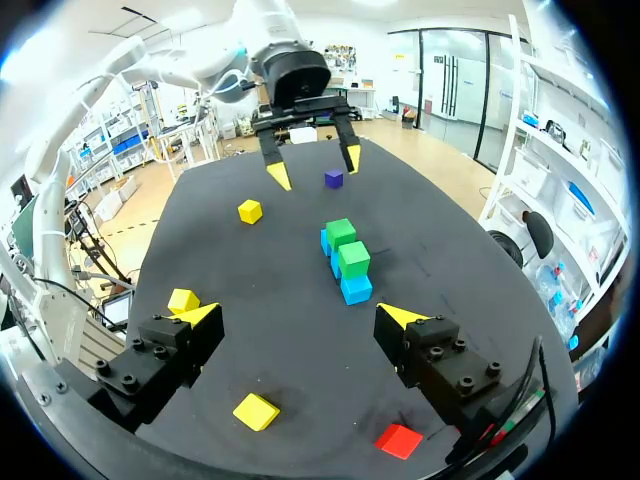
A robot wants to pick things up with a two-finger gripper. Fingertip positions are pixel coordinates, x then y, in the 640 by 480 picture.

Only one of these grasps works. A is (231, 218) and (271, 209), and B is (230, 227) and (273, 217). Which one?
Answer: A

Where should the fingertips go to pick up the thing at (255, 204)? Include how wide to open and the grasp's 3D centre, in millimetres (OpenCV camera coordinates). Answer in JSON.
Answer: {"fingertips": [[240, 226], [263, 205]], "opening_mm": 70, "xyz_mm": [-102, -33, 387]}

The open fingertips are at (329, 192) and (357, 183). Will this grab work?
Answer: No

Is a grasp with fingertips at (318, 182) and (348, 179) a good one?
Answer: Yes

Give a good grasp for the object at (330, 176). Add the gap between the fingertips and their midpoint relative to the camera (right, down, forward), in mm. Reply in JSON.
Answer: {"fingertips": [[323, 188], [349, 178]], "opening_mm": 76, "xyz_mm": [68, -110, 458]}

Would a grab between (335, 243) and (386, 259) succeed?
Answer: No

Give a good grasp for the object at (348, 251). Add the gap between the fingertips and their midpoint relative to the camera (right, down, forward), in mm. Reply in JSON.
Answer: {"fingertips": [[333, 279], [373, 269]], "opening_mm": 52, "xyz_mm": [58, 50, 247]}

